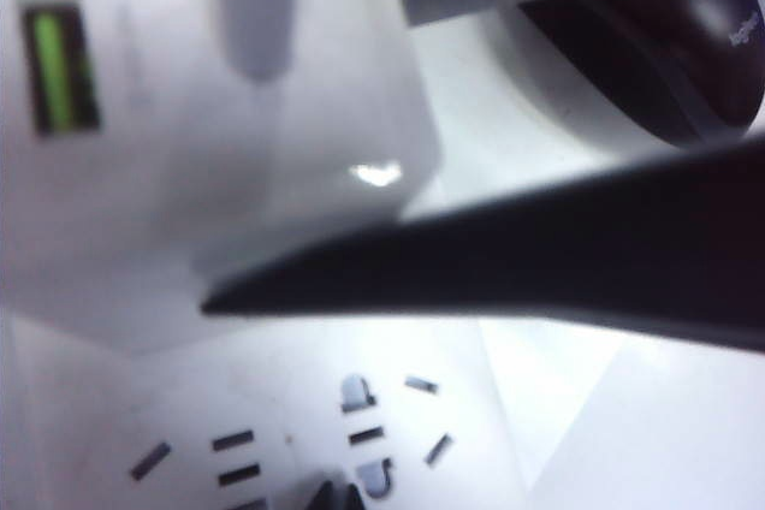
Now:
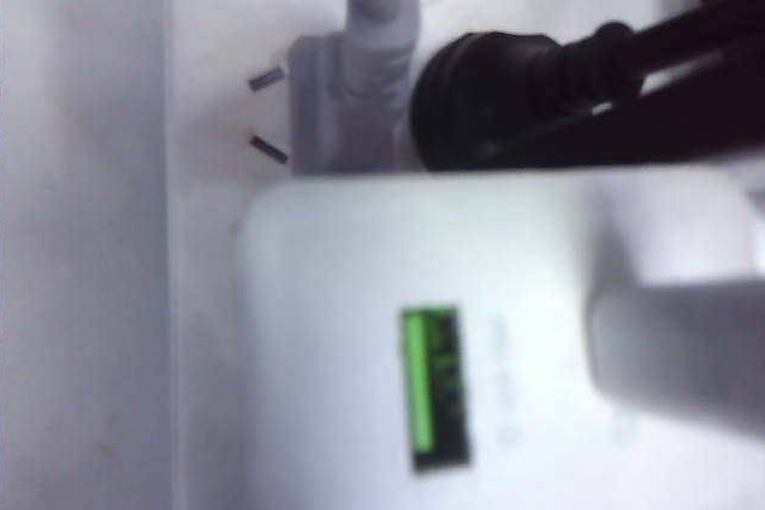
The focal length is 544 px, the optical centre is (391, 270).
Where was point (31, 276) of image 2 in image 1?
out of view
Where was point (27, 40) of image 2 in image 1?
out of view
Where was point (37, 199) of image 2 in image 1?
out of view
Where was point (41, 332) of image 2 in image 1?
out of view
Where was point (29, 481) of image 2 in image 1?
out of view
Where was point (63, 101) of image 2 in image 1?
out of view
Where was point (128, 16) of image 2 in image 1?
out of view
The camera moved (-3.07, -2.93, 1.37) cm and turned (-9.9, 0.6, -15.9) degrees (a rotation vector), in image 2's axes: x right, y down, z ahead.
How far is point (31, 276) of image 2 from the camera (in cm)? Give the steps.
Match in image 1: out of view, so can't triangulate
Estimated depth ≈ 10.1 cm
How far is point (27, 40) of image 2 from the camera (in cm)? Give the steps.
Match in image 1: out of view, so can't triangulate
Estimated depth ≈ 10.1 cm
